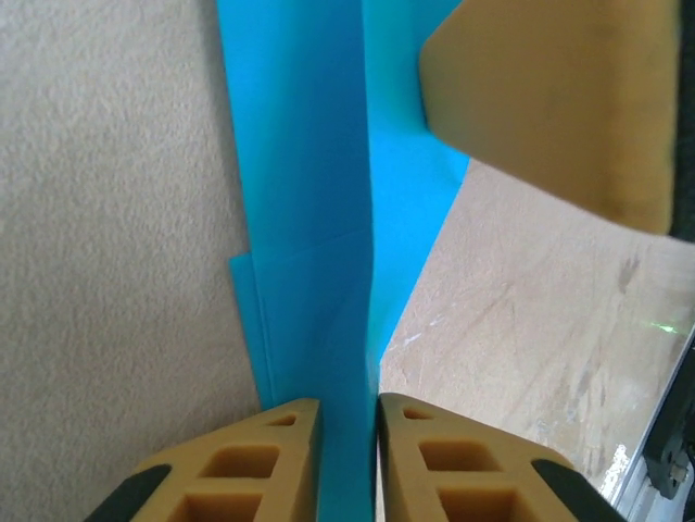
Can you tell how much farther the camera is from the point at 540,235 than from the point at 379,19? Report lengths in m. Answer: ~0.064 metres
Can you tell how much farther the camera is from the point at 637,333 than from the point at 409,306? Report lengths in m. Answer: ~0.111 metres
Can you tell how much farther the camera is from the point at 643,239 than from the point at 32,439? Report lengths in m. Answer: ~0.141 metres
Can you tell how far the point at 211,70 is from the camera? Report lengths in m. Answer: ~0.071 metres
